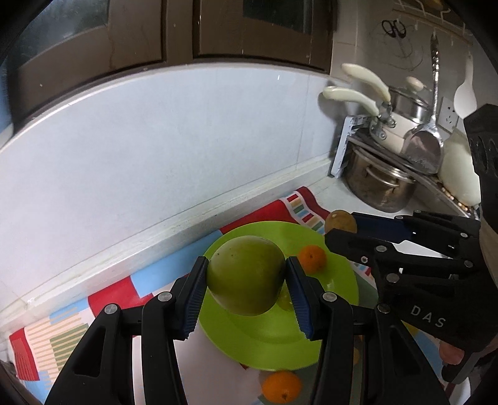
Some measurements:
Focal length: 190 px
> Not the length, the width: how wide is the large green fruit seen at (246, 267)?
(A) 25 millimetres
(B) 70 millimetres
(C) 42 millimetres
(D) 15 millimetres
C
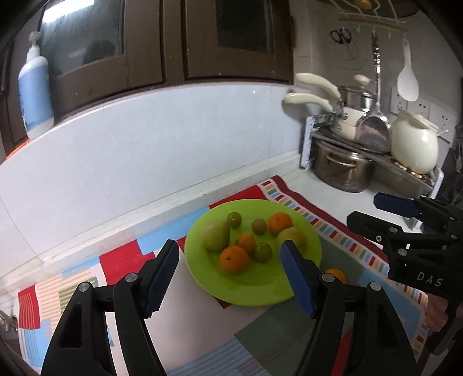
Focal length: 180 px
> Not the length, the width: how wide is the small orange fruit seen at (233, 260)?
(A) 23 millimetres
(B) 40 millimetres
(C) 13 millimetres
B
